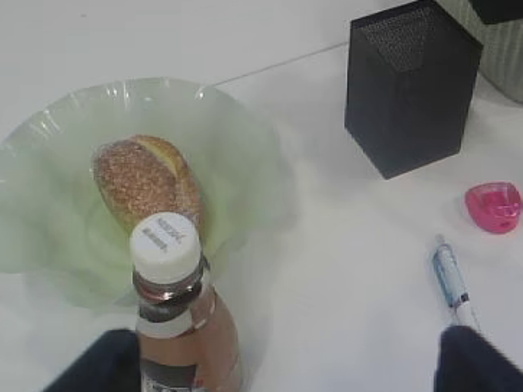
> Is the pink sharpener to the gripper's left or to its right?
right
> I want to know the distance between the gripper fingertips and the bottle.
0.243 m
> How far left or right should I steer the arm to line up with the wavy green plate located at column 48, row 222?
left 0.175 m
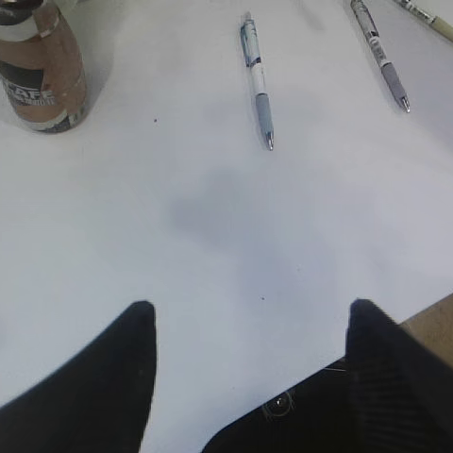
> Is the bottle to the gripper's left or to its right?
left
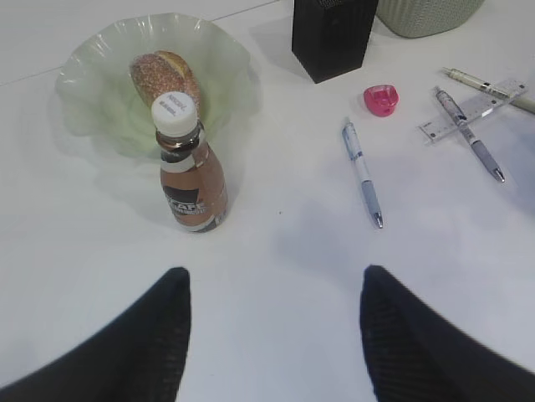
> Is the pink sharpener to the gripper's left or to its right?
right
